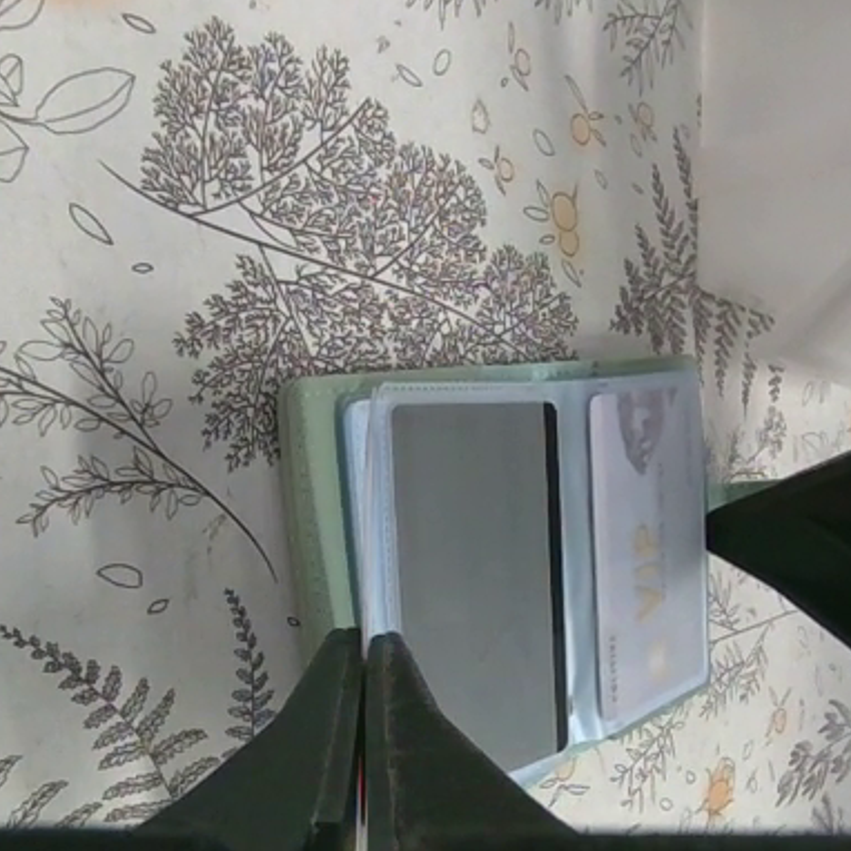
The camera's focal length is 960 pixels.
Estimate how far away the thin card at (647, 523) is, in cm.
26.6
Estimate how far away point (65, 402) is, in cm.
15.7
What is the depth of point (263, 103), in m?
0.18
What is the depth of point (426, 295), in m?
0.21
